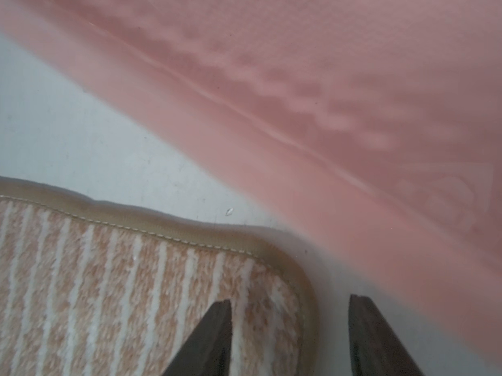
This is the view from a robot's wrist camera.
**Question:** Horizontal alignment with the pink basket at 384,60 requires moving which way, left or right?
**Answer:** right

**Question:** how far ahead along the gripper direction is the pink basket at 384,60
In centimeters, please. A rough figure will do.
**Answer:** 5

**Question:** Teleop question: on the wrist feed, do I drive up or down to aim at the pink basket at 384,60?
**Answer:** up

